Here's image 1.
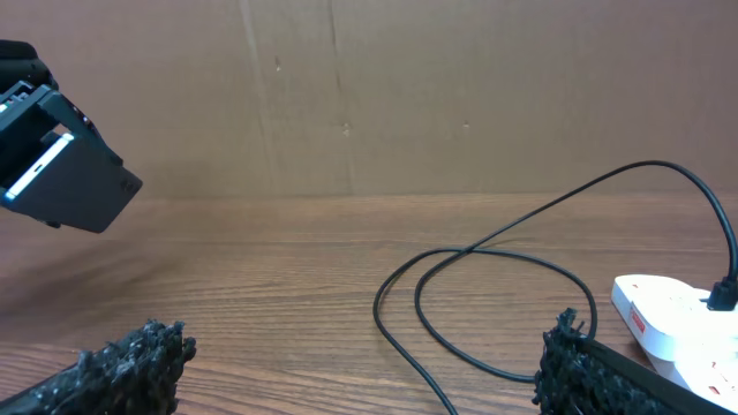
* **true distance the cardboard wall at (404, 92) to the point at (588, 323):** 0.40 m
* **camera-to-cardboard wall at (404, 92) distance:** 0.58 m
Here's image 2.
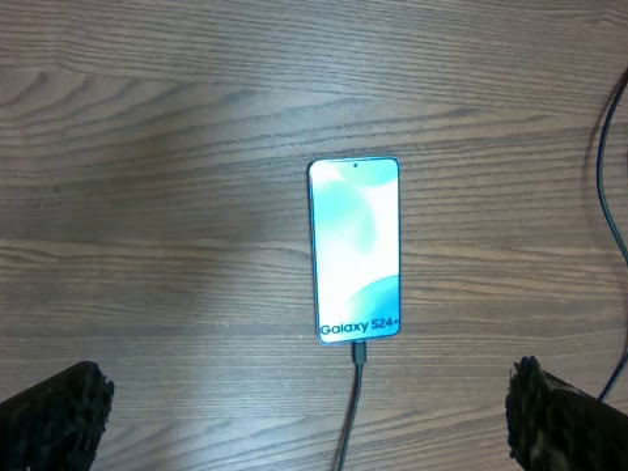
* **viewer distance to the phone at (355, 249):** 0.36 m
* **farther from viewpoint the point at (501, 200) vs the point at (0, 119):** the point at (501, 200)
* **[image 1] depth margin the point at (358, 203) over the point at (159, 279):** 0.15 m
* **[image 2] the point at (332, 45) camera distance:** 0.33 m
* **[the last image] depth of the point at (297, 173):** 0.34 m
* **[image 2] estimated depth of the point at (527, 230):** 0.39 m
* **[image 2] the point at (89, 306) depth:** 0.34 m
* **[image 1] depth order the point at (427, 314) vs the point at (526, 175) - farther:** the point at (526, 175)
